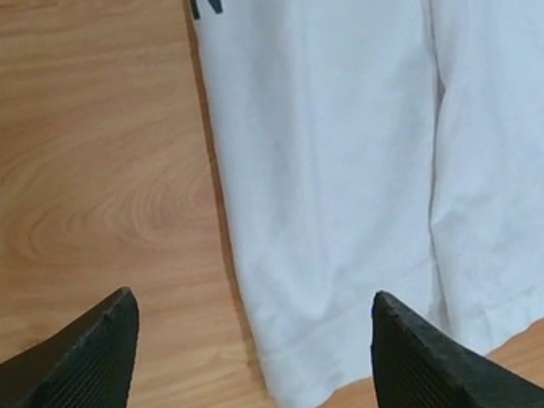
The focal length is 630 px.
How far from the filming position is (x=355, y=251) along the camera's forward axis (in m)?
0.321

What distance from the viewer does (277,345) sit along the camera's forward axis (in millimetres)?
303

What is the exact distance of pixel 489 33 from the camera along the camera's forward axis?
0.330 metres

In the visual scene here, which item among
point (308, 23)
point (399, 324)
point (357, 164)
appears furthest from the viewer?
point (357, 164)

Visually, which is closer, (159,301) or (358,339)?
(159,301)

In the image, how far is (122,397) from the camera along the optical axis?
0.427 feet

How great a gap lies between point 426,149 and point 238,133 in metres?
0.105

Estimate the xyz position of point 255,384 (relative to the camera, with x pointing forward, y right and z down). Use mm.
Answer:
(314, -9, 91)

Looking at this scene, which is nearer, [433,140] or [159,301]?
[159,301]

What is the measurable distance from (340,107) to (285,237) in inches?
2.62

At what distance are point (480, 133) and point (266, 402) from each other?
181mm

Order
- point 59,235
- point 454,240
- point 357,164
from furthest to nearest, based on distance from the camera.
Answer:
point 454,240 > point 357,164 > point 59,235

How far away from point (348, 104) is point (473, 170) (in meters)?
0.086

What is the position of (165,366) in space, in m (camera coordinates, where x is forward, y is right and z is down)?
(0.291, -0.049, 0.076)

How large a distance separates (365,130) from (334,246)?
59mm

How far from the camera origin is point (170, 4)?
25.9 centimetres

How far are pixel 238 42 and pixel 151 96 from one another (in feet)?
0.145

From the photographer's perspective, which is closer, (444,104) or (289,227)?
(289,227)

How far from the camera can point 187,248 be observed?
0.284m

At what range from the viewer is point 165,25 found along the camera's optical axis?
0.260 metres

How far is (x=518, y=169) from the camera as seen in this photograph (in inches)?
13.87

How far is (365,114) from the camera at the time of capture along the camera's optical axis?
1.009 ft

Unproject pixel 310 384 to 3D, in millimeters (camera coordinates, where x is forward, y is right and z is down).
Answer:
(304, 18, 88)
